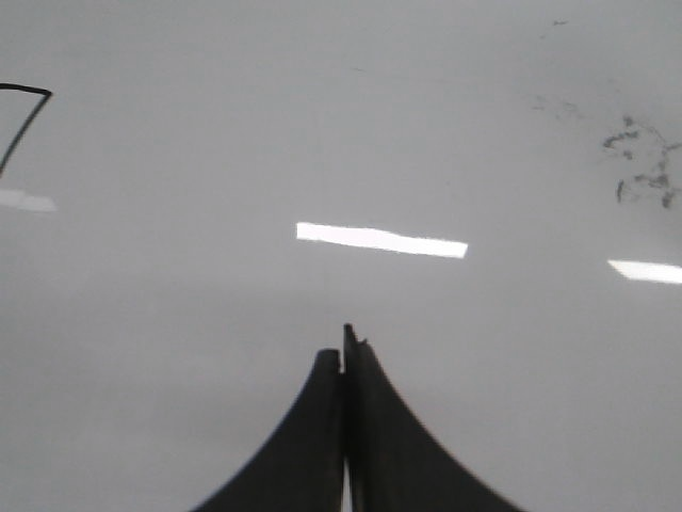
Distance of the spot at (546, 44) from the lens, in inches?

13.4 in.

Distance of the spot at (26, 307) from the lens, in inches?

13.2 in.

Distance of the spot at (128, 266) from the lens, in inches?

13.2 in.

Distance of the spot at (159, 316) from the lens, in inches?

13.2 in.

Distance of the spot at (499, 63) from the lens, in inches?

13.4 in.

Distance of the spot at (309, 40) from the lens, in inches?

13.5 in.

